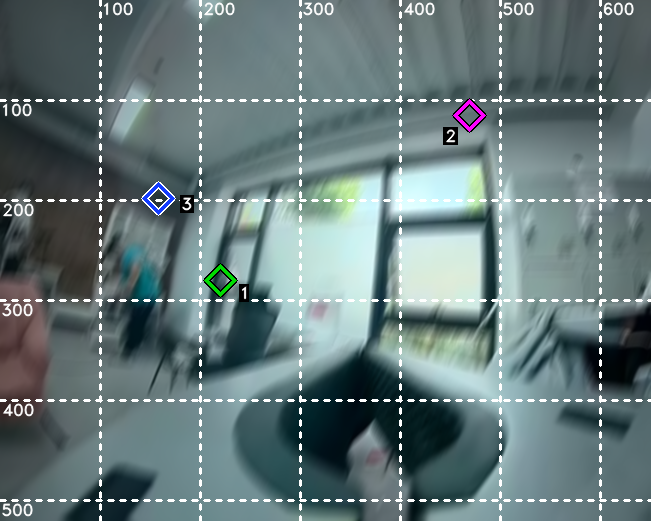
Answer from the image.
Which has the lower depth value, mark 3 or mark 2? Mark 2.
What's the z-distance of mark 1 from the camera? About 3.70 meters.
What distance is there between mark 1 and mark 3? It's about 2.08 meters.
